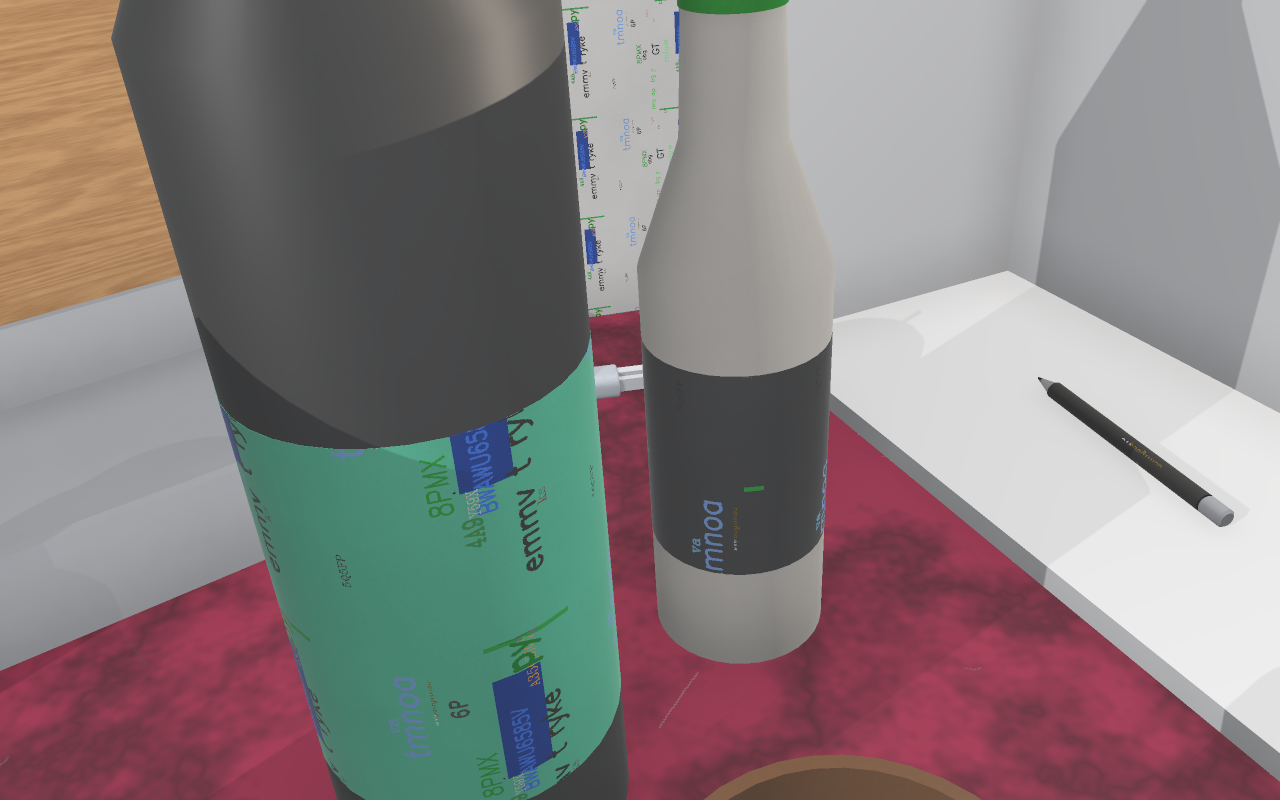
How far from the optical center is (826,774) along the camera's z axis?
201 mm

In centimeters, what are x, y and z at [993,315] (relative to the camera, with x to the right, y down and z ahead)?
(18.3, -4.4, 56.8)

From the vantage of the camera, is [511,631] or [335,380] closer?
[335,380]

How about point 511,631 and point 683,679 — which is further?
point 683,679

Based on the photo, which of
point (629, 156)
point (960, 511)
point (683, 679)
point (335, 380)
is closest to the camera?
point (335, 380)

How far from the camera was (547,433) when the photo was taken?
0.242m

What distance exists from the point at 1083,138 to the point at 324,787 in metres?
0.447

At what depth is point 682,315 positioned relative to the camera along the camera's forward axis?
0.315 meters

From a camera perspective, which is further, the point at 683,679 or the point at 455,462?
the point at 683,679

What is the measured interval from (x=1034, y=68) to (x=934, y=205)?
0.083 metres

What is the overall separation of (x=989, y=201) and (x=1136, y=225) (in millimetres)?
83

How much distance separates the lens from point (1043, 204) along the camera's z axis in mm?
574

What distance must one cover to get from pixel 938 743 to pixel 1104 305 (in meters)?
0.295

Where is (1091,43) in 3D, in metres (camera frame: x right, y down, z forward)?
(0.213, -0.168, 0.517)

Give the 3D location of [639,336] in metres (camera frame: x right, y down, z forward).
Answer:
(0.000, -0.034, 0.590)

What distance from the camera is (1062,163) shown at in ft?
1.818

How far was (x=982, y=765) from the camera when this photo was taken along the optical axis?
0.337m

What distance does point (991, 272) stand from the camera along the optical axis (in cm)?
60.8

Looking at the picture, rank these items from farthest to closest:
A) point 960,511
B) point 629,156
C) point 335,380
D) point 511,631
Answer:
point 629,156, point 960,511, point 511,631, point 335,380

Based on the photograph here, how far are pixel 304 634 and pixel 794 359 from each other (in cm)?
15.5

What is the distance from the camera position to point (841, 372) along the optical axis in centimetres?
52.7

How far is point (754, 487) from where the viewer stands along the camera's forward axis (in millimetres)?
341

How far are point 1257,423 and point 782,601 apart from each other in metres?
0.247
